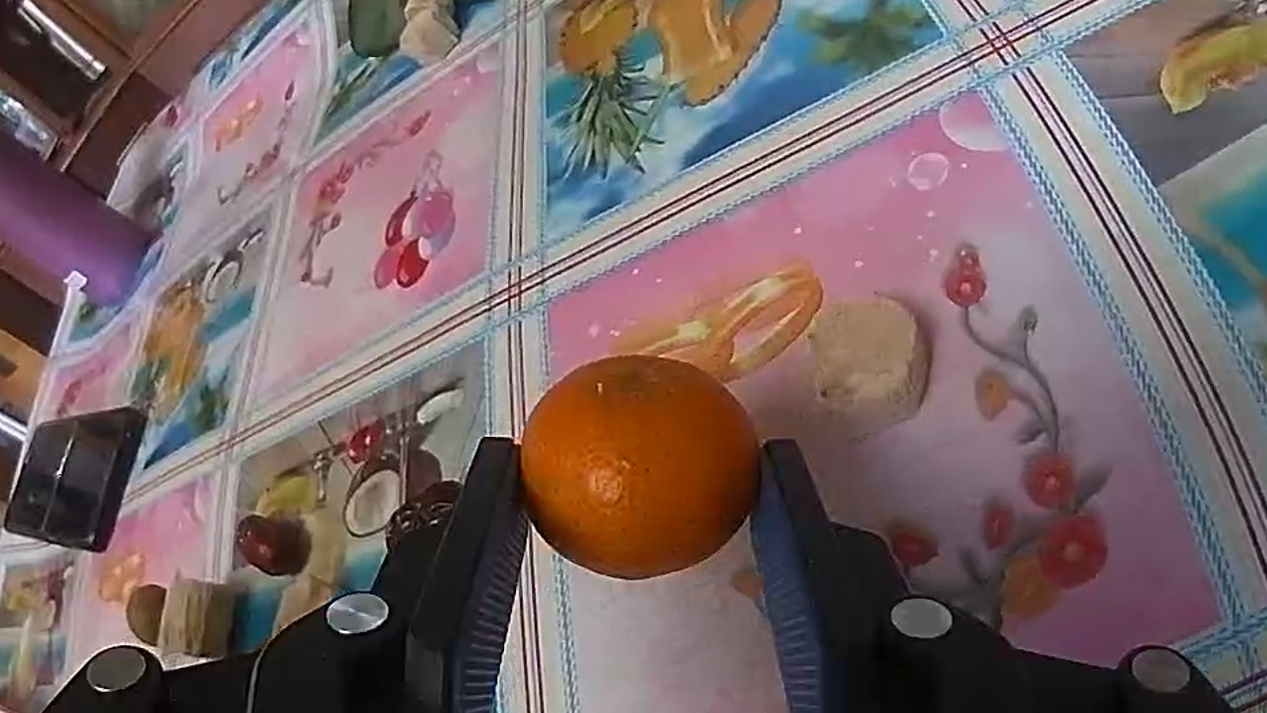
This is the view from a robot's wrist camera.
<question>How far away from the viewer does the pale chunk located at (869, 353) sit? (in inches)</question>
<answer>6.3 in</answer>
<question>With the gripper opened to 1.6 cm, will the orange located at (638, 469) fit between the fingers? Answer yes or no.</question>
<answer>no</answer>
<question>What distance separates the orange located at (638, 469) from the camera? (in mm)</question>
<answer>108 mm</answer>
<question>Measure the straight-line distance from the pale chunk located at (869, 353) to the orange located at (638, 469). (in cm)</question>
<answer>7.1 cm</answer>
